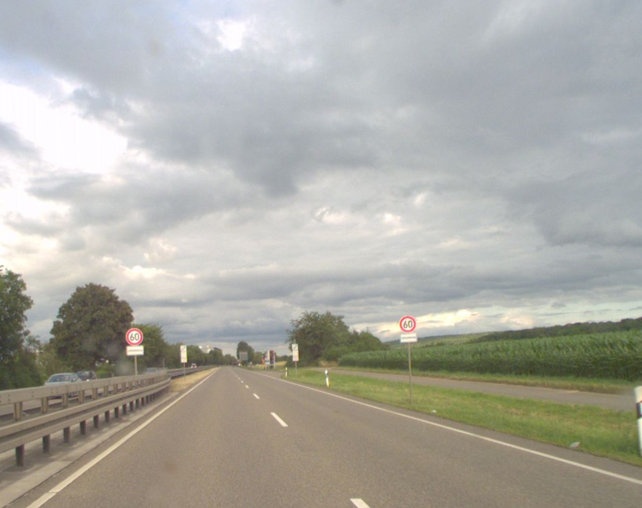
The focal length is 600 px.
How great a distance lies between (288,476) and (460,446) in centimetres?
414

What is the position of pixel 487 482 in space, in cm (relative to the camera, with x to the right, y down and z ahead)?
(201, 278, 743)

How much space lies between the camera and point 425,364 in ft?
151

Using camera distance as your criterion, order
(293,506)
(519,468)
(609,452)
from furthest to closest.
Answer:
(609,452) → (519,468) → (293,506)

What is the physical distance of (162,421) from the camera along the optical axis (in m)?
14.9

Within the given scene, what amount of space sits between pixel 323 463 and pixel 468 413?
9166mm

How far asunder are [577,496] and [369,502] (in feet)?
7.34

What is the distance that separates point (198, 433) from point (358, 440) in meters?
3.60

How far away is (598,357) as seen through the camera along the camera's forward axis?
25.4m

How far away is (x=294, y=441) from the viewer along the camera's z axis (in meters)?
11.3

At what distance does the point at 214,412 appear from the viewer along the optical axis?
58.9ft

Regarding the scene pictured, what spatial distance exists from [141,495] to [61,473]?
6.34 feet

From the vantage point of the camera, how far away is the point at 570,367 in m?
27.5

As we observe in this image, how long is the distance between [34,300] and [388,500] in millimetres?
47590

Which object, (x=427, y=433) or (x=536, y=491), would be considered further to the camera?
(x=427, y=433)

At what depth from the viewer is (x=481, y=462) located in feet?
28.9

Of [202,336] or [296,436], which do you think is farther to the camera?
[202,336]

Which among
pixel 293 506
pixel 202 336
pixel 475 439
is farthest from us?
pixel 202 336

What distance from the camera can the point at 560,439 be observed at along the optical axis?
11.2m

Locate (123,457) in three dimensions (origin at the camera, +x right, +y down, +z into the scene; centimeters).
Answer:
(-323, 321, 896)

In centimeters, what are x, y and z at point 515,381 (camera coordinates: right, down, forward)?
(898, 609, 2975)

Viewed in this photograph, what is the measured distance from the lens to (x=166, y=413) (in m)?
17.5

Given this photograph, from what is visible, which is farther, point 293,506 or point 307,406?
point 307,406
